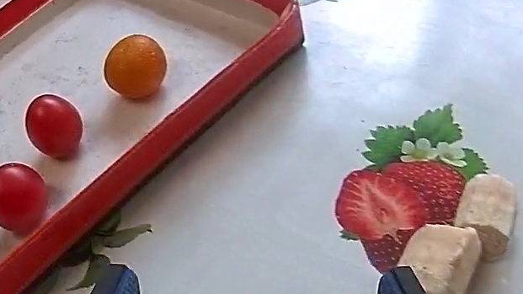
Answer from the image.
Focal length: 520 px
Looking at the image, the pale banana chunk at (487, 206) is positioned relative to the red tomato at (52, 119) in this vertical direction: down.
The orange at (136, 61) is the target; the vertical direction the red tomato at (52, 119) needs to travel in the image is up.
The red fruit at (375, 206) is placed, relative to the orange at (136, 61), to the right in this shot.
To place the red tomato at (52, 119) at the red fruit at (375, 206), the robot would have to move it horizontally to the right in the image.
